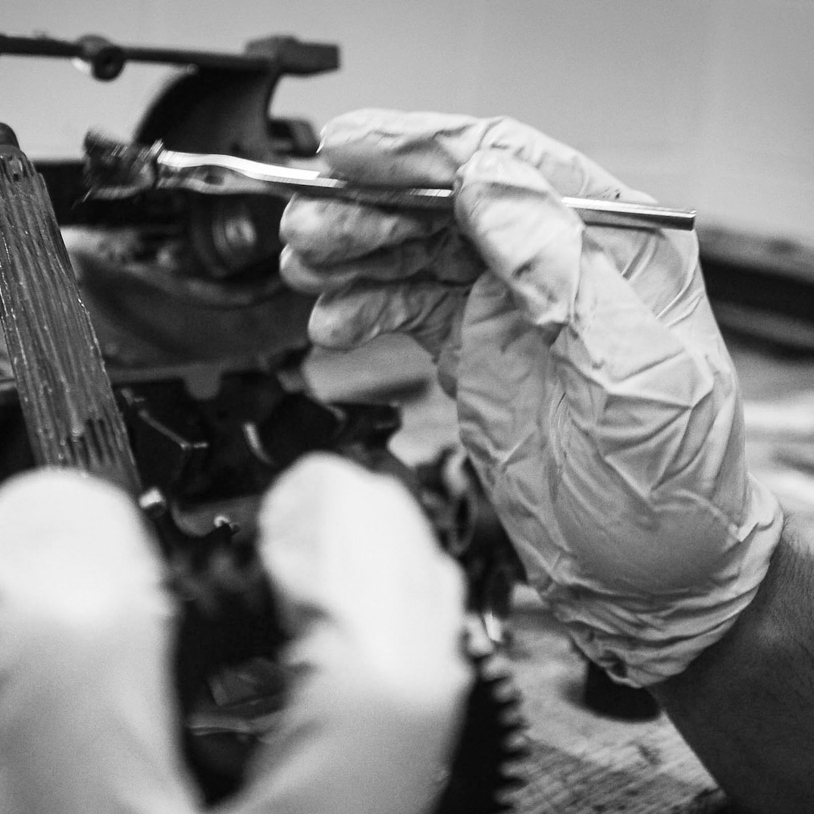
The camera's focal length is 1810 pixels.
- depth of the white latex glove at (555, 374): 17.5 inches
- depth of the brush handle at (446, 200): 17.6 inches
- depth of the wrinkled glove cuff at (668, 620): 17.2 inches
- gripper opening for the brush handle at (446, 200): 0.2 inches
